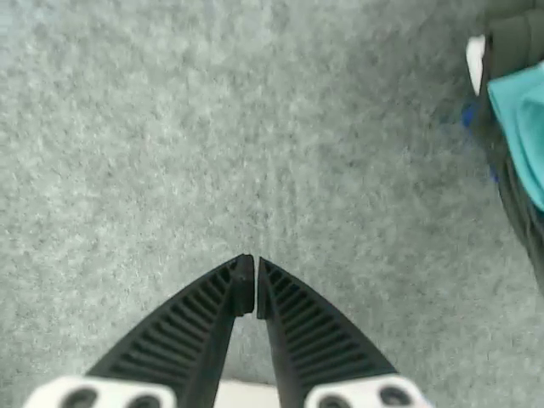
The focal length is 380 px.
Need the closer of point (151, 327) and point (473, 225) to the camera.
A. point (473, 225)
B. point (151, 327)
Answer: B
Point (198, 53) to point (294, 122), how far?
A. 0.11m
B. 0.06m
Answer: B
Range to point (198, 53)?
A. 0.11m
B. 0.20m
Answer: B
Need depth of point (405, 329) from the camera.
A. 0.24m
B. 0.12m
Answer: A
